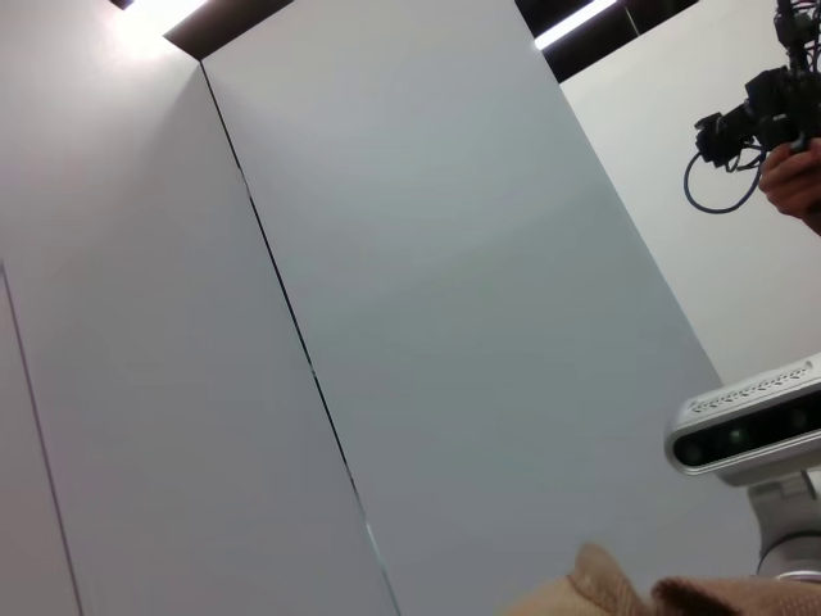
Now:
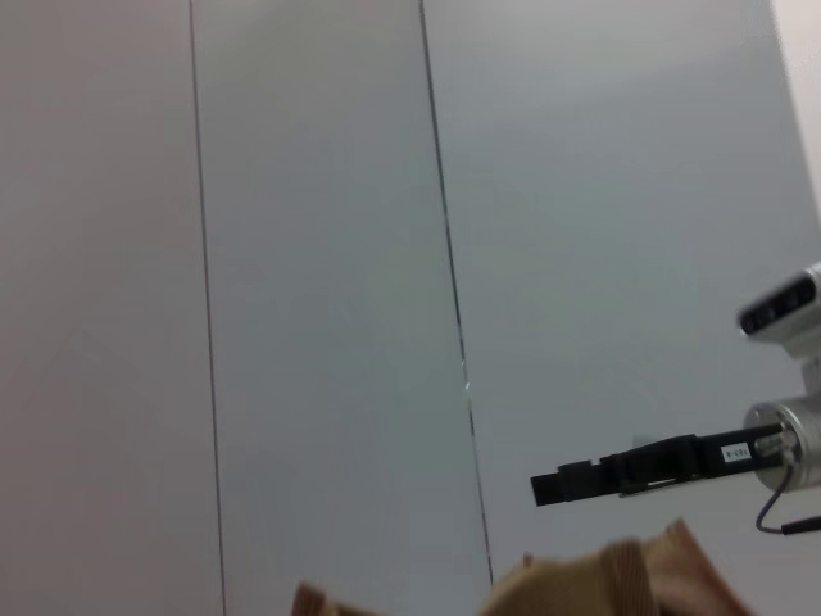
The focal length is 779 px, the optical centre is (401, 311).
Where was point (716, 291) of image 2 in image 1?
[626, 447]
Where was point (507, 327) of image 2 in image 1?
[423, 529]
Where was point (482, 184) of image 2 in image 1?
[360, 378]
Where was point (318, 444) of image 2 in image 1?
out of view
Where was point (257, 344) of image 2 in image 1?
out of view
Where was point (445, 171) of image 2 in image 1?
[317, 372]
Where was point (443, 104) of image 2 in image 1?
[299, 304]
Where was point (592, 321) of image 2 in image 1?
[510, 503]
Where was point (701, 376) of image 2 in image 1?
[637, 540]
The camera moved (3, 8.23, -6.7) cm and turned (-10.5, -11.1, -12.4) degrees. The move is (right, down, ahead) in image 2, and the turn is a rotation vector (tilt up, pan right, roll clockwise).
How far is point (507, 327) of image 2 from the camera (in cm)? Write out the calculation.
Match in image 1: (423, 529)
Lens distortion: small
With the camera's turn undone = (423, 529) rotated by (10.5, 11.1, 12.4) degrees = (541, 400)
Disparity in y = 400 - 327 = 73 px
Pixels from centre = 400 - 311 = 89 px
Depth = (focal length * move down - pixels from centre * move ahead) / disparity = (779 * 8.23 - 89 * (-6.7)) / 73 = (6411.17 - (-596.3)) / 73 = 7007.47 / 73 = 96.0 cm
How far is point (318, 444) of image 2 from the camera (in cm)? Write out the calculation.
Match in image 1: out of view, so can't triangulate
Depth by eye: about 74.9 cm
